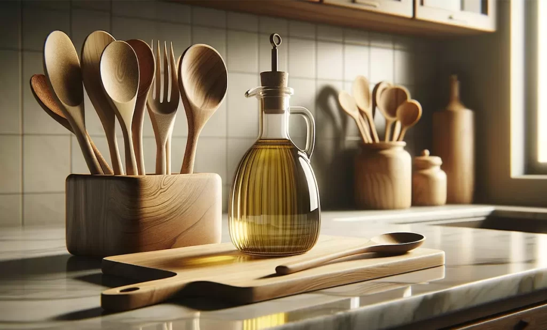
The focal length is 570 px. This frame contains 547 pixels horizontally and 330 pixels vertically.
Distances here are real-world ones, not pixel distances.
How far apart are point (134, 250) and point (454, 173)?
1.52 m

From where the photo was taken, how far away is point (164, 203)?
799 mm

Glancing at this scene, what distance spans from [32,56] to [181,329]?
1082mm

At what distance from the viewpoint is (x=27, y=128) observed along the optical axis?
4.45ft

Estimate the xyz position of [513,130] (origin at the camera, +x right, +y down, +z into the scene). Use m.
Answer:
(0.86, -0.13, 2.06)

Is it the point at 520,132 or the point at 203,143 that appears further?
the point at 520,132

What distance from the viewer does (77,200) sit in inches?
32.1

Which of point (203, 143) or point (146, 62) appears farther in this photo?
point (203, 143)

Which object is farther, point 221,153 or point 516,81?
point 516,81

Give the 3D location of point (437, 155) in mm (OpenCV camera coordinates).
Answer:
(598, -35, 2082)

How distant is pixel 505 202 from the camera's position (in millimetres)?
2064

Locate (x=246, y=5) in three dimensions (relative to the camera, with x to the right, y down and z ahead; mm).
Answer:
(-77, -452, 1619)

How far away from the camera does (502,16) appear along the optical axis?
207 centimetres

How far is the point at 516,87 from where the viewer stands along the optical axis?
206 centimetres

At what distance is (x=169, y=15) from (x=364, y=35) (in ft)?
2.47

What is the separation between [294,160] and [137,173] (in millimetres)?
239

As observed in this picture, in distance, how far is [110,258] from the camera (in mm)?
717

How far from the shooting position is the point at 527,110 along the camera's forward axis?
2.09 metres

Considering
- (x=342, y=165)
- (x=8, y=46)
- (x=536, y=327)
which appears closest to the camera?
(x=536, y=327)

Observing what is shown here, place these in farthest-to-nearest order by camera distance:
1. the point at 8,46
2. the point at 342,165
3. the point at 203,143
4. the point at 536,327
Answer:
the point at 342,165
the point at 203,143
the point at 8,46
the point at 536,327

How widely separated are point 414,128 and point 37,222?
1.38 m

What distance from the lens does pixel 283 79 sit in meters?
0.76

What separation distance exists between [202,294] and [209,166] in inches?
42.2
